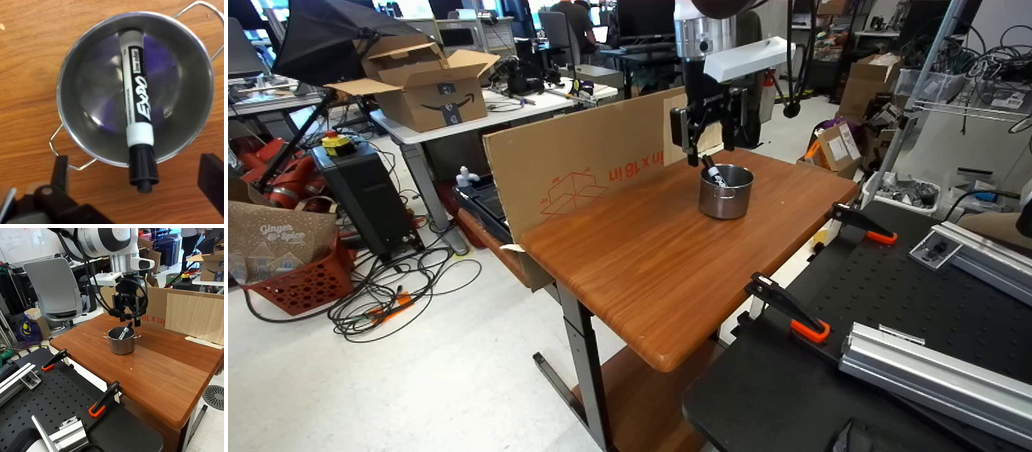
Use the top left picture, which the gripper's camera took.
Given the marker at column 135, row 86 and the cup at column 73, row 89, the farther one from the lens is the cup.
To grasp the marker at column 135, row 86, the gripper must open about 0.6in.
